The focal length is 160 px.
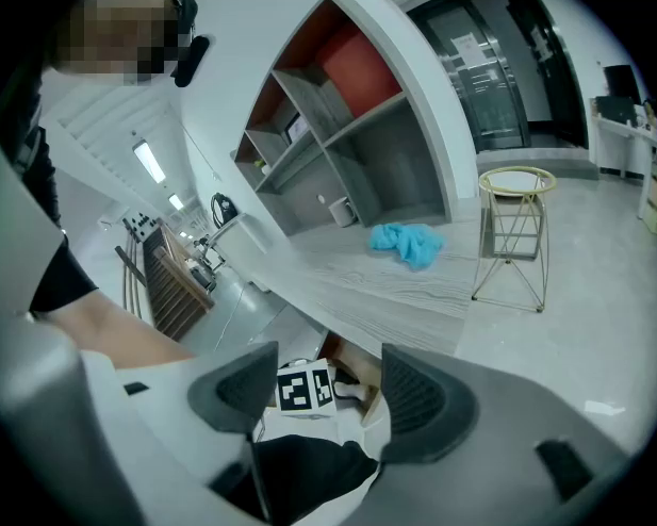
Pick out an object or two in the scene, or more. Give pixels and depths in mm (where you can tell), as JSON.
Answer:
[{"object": "blue cloth", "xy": [409, 241], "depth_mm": 289}, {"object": "wire side table", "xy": [512, 239]}]

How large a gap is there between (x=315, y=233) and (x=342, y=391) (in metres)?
0.620

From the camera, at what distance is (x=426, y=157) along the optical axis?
0.352 meters

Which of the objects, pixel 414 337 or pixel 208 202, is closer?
pixel 414 337

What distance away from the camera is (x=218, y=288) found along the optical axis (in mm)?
3306

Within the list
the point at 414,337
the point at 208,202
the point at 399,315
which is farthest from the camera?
the point at 208,202

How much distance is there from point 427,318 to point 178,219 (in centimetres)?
606.8

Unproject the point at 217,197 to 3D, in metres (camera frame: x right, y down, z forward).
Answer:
(-1.428, -0.856, 1.770)

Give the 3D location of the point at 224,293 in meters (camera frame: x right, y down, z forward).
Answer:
(-1.967, 0.567, 2.702)

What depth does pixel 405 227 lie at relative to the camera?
0.317 metres

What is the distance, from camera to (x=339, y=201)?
594 millimetres

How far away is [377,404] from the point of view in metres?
0.232

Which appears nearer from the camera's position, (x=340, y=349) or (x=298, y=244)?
(x=340, y=349)

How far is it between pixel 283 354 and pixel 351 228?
1208 mm

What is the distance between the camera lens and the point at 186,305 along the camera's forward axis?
2434 millimetres

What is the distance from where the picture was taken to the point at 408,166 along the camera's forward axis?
1.326 ft

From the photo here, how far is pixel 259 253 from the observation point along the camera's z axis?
156.1cm

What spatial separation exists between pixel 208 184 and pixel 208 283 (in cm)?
244.4
